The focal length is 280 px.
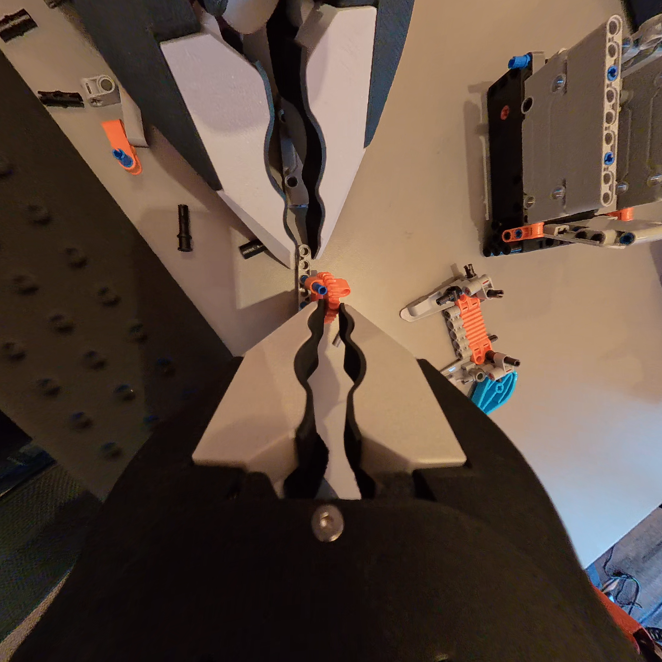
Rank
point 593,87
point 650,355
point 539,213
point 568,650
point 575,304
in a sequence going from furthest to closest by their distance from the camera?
point 650,355 > point 575,304 > point 539,213 > point 593,87 > point 568,650

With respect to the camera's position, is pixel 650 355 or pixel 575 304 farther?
pixel 650 355

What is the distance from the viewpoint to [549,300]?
215 millimetres

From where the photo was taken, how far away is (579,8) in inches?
7.14

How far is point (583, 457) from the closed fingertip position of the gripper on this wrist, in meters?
0.279

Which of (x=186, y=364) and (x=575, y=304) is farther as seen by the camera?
(x=575, y=304)

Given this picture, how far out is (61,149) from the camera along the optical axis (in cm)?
12.9

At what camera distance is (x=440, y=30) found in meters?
0.165

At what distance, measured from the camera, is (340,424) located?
0.636ft

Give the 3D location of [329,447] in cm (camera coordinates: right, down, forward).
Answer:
(-0.1, 8.1, 19.5)

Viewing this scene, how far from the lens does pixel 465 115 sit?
17.7cm

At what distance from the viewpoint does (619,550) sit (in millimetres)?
1444

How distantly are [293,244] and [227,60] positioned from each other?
0.071 metres

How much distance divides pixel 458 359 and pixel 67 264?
0.773 feet

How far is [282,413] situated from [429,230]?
0.531 feet

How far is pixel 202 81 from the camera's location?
0.081 m

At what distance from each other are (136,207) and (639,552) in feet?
8.336

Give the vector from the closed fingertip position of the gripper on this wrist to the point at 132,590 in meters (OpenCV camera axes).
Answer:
(-0.030, 0.054, -0.111)

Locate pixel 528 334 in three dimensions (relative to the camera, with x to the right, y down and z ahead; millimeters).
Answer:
(154, 3, 216)

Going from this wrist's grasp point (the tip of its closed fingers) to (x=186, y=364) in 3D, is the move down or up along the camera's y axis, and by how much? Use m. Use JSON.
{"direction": "down", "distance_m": 0.033}

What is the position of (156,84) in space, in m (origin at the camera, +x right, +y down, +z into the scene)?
(-0.048, -0.069, 0.077)

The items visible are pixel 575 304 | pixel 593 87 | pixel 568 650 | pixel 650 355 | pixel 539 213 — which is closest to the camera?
pixel 568 650

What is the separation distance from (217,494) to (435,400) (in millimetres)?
59

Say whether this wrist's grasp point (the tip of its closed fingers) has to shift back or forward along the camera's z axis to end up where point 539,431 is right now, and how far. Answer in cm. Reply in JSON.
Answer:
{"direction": "forward", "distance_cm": 8.2}

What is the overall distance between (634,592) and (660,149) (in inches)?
98.75

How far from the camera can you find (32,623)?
353 mm

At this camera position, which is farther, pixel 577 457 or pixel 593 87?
pixel 577 457
